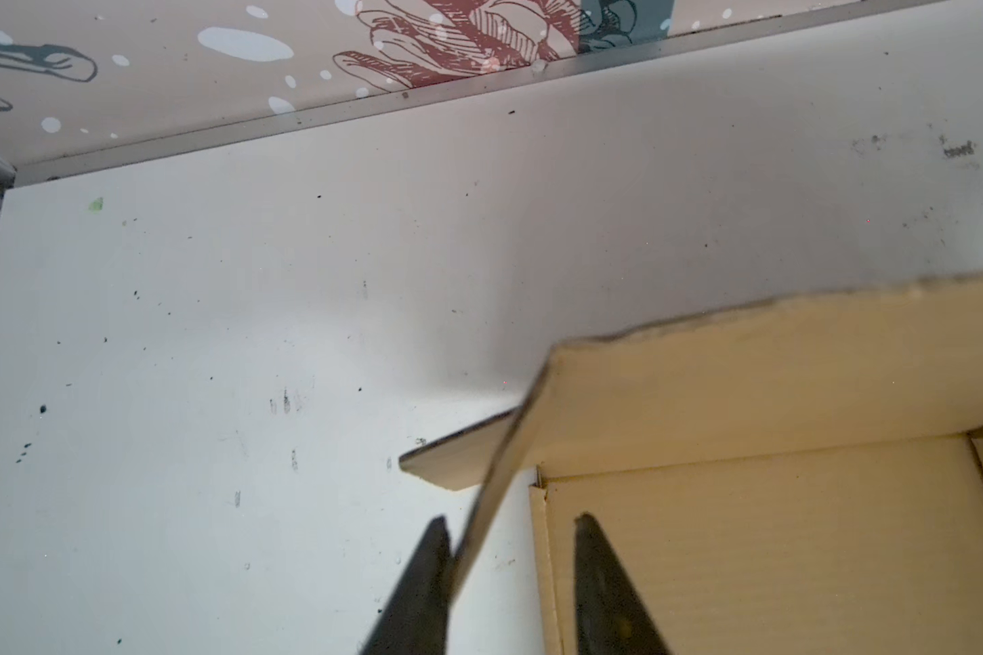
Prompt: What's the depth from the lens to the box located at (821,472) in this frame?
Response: About 28.0 cm.

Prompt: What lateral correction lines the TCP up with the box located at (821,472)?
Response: It's 19.1 cm right.

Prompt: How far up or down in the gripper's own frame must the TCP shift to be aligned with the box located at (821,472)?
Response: You'd move 14.0 cm down.

